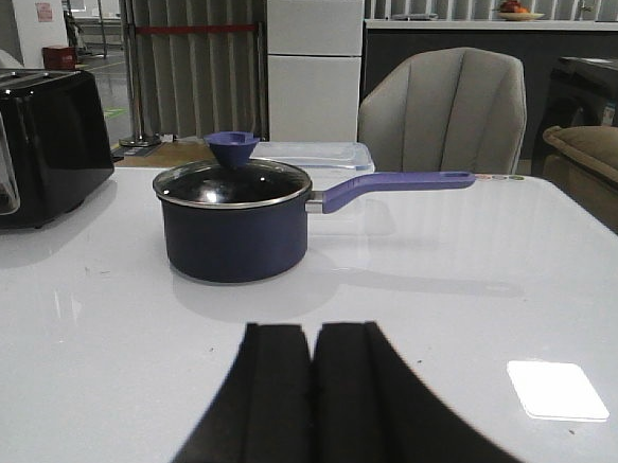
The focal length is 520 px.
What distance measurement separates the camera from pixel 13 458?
336 mm

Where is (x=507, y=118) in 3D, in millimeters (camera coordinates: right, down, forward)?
(536, -307, 1421)

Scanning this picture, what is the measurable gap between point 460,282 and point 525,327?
0.091 meters

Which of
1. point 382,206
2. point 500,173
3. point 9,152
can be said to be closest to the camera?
point 9,152

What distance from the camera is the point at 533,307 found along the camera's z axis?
510mm

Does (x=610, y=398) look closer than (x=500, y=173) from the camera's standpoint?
Yes

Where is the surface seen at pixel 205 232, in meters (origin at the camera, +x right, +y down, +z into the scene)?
(-0.103, 0.001, 0.518)

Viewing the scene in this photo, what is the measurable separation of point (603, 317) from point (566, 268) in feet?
0.323

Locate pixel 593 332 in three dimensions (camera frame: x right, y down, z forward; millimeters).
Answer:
(252, 89, 473)

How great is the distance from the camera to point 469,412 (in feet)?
1.247

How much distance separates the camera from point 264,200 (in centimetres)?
52.1

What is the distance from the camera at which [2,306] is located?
50.1 centimetres

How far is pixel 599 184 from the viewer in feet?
4.702

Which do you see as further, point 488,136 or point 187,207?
point 488,136

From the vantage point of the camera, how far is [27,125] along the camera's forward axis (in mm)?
617

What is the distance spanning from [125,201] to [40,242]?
0.507 feet

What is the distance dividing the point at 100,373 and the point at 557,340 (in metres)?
0.382

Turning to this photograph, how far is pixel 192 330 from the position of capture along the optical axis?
46.8 centimetres

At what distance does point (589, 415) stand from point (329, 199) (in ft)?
1.024

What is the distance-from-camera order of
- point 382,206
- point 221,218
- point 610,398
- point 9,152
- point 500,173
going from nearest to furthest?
1. point 610,398
2. point 221,218
3. point 9,152
4. point 382,206
5. point 500,173

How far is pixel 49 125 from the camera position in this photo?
25.96 inches

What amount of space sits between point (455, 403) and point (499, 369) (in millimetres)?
60
